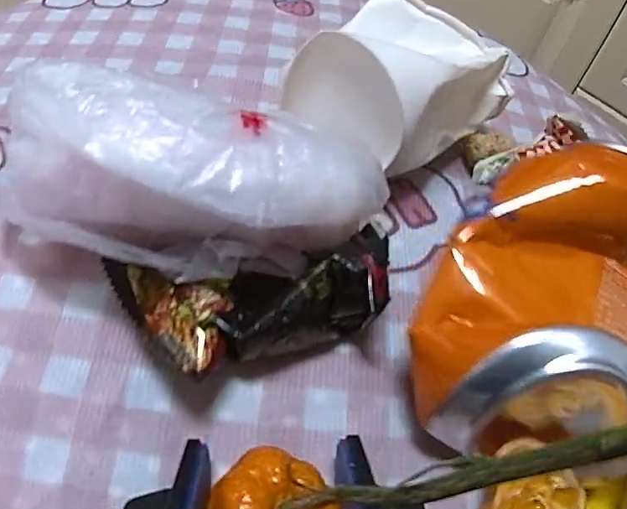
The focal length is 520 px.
the point at column 44, row 345 observed depth ... 5.0 inches
depth reading for the point at column 136, row 114 ... 4.6 inches
depth at the point at column 198, row 56 ... 8.6 inches
camera-to-point at column 371, row 213 distance ... 5.6 inches
